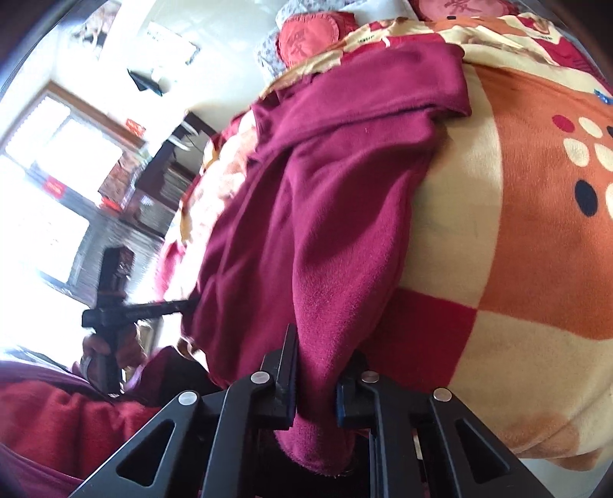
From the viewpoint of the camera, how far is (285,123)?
33.4 cm

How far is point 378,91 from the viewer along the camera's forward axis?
0.715 feet

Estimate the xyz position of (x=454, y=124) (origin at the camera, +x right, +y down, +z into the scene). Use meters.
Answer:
(0.150, -0.151, 0.173)

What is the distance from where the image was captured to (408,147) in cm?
16.9

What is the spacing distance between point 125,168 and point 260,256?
7.694ft

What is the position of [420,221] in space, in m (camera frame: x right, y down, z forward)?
(0.084, -0.038, 0.162)

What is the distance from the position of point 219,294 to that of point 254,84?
1728 millimetres

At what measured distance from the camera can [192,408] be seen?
6.2cm

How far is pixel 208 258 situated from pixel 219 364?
0.148 m

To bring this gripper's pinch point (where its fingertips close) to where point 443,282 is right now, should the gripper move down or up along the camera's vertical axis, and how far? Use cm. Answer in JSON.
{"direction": "up", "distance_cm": 3.0}

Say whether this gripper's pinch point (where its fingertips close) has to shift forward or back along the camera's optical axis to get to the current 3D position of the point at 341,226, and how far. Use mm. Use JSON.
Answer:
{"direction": "forward", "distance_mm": 20}

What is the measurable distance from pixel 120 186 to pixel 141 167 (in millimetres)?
414

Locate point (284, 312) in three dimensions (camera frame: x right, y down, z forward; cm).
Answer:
(-2.1, 3.5, 20.4)

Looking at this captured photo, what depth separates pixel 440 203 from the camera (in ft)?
0.513

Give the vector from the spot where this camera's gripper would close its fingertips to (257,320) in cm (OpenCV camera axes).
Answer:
(-5.1, 1.1, 9.4)

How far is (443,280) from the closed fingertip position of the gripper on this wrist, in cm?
9.3

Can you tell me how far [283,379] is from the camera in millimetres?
82

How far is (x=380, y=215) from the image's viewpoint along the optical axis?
5.79 inches

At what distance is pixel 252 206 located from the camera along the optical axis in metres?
0.286

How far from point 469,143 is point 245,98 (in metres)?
1.837

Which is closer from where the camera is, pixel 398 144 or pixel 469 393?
pixel 469 393

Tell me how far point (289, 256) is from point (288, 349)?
132 millimetres

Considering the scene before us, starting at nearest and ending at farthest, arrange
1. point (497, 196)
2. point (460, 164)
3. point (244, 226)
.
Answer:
point (497, 196) → point (460, 164) → point (244, 226)

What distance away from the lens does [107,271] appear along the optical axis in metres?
0.219

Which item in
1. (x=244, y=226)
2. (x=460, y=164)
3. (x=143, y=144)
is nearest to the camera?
(x=460, y=164)

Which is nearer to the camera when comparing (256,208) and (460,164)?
(460,164)
